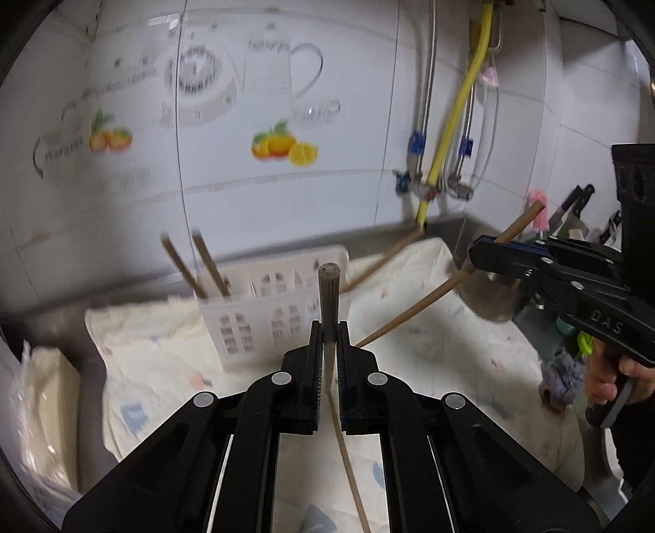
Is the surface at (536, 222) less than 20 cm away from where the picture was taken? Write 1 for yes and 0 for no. 0
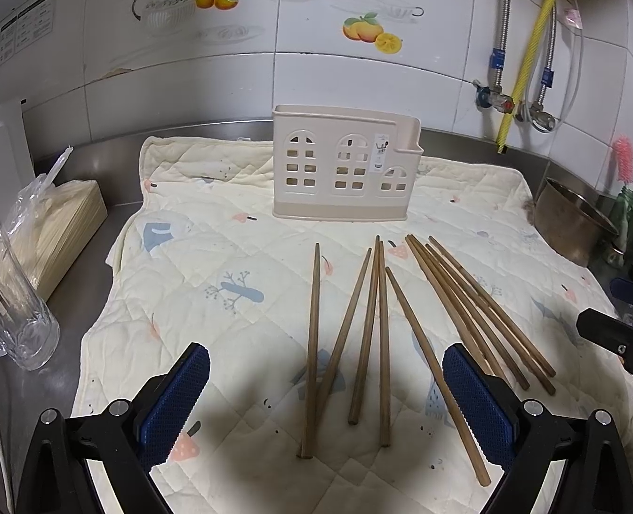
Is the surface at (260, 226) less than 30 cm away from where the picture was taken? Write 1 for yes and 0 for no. 0
